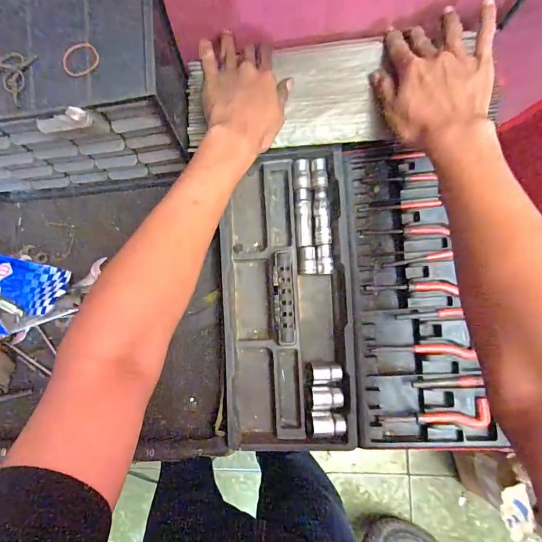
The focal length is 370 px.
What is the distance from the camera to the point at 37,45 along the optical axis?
324mm

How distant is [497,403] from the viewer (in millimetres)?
284

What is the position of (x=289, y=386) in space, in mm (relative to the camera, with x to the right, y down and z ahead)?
(22, 156, 491)

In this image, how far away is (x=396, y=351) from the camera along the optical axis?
0.509m

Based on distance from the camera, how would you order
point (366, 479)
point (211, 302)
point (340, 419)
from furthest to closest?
1. point (366, 479)
2. point (211, 302)
3. point (340, 419)

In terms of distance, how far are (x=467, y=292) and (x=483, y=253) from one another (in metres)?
0.032

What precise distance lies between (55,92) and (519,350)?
0.421 meters

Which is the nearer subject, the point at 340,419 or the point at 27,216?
the point at 340,419

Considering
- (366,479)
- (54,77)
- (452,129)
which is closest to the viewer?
(54,77)

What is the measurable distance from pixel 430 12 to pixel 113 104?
0.391 m

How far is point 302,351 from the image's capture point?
0.499 metres

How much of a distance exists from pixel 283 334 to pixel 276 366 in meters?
0.052

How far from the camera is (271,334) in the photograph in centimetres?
49.6

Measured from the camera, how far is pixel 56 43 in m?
0.323

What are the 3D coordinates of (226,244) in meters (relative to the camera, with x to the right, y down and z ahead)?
(-0.061, -0.032, 0.486)

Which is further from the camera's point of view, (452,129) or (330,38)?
(330,38)

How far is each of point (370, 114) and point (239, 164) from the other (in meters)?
0.187

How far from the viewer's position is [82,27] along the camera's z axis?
0.327 metres

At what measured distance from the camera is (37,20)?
32.7 cm

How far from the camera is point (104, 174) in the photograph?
1.557ft

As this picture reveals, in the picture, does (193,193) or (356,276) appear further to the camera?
(356,276)

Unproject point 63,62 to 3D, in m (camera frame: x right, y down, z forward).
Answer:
(-0.187, -0.185, 0.322)

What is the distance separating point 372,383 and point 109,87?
0.435 meters
